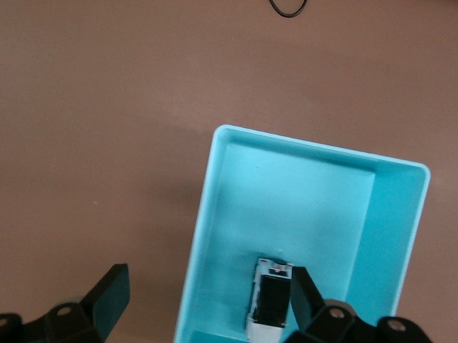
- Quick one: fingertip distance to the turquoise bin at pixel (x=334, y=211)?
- Approximately 29.2cm.
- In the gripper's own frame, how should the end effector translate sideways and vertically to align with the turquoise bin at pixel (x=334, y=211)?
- Right: 16.6cm / down: 2.5cm.
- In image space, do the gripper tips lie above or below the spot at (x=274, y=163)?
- Below.
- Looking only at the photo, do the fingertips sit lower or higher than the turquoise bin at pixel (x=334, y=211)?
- Lower.
